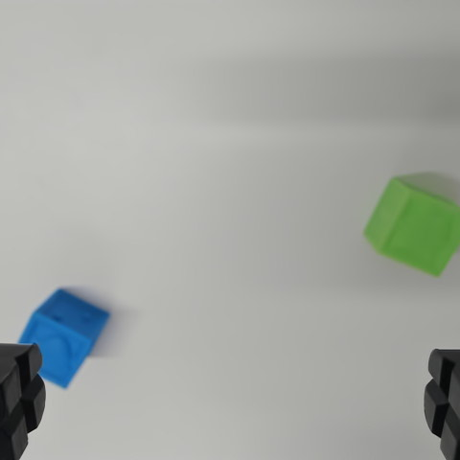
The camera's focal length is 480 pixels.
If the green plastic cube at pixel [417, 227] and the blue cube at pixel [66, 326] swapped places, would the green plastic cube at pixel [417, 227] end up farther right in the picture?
No
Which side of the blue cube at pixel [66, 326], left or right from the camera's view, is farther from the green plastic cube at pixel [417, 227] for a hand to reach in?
Left
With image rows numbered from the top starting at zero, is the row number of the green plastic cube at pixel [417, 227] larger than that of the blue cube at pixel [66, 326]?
No
